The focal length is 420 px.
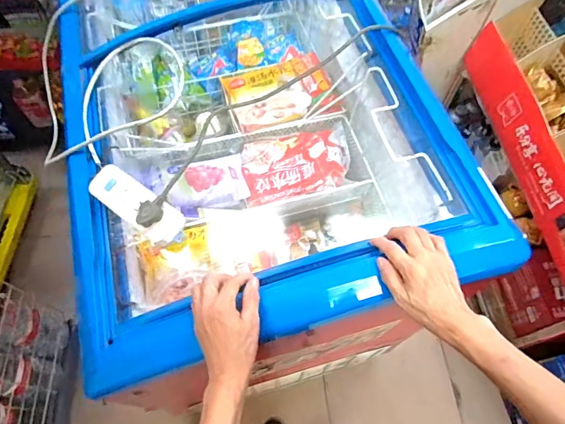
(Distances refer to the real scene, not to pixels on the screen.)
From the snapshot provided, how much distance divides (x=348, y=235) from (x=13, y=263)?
1241 millimetres

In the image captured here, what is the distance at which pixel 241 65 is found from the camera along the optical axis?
3.310 feet

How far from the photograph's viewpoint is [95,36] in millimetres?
909

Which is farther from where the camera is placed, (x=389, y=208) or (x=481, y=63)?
(x=481, y=63)

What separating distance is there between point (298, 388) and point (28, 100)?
136.7cm

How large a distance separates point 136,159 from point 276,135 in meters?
0.285

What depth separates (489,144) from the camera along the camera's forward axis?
57.19 inches

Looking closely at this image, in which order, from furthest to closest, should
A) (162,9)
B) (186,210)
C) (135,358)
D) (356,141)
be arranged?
(162,9), (356,141), (186,210), (135,358)

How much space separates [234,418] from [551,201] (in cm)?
94.3

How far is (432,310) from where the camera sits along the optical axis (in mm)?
481

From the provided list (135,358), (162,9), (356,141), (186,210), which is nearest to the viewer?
(135,358)

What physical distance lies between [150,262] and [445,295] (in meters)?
0.472

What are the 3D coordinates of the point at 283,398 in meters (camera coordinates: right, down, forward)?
(0.004, 0.567, 1.301)

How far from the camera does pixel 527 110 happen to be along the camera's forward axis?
108.3cm

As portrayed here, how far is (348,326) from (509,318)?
29.77 inches

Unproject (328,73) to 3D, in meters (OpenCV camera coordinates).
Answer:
(0.105, -0.321, 0.963)

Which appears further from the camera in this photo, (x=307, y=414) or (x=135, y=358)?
(x=307, y=414)

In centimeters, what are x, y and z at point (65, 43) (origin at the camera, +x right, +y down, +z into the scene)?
(-44.9, -34.8, 85.5)

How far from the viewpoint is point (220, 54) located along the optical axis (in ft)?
3.497

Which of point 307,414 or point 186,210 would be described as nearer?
point 186,210

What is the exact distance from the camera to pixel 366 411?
4.225ft

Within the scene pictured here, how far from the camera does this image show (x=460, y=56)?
133.9cm

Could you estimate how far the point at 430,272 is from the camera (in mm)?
495
